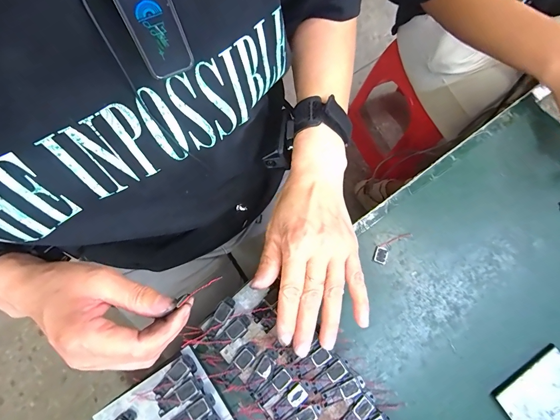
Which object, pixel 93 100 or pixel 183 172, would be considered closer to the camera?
pixel 93 100

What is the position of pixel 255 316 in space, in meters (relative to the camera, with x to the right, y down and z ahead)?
(-0.022, 0.098, 0.282)

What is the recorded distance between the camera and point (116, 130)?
0.657 feet

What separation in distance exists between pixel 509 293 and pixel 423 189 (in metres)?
0.135

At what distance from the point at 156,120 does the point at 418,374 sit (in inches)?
12.52

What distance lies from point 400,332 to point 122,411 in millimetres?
260

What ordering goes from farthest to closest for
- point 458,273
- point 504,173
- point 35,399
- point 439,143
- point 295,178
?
point 35,399 → point 439,143 → point 504,173 → point 458,273 → point 295,178

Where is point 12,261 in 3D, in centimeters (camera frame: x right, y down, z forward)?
(-21.4, 4.1, 24.6)

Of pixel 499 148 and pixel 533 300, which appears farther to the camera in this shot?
pixel 499 148

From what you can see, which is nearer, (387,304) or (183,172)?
(183,172)

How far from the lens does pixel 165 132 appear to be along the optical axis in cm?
21.7

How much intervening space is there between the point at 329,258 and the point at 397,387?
14.5 cm

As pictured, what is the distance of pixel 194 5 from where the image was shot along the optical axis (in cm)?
17.7

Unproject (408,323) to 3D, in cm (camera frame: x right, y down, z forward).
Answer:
(12.8, 11.3, 30.6)

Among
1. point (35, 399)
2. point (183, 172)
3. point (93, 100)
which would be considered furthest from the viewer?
point (35, 399)

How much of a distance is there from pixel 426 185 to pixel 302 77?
18.1 cm

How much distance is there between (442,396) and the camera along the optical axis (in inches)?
11.35

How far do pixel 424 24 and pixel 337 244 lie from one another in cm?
56.9

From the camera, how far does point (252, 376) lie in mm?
269

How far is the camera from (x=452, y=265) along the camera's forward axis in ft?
1.052

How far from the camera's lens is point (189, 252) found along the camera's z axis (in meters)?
0.420

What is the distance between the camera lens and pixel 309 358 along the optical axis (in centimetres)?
27.4

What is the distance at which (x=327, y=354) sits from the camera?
0.272m
